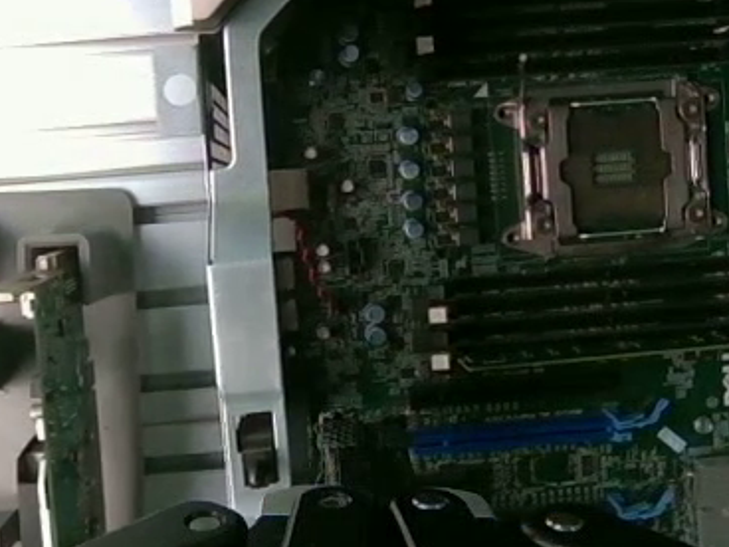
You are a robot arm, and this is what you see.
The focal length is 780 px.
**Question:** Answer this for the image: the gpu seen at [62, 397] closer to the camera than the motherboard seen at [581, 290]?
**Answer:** Yes.

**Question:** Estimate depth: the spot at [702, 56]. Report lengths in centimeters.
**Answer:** 34.9 cm.

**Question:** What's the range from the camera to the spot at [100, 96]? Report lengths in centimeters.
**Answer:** 35.4 cm.

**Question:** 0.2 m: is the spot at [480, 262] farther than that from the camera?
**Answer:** Yes.

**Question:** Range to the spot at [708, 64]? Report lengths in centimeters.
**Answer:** 35.1 cm.

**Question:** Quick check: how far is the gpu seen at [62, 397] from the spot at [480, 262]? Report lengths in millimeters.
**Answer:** 185 mm.

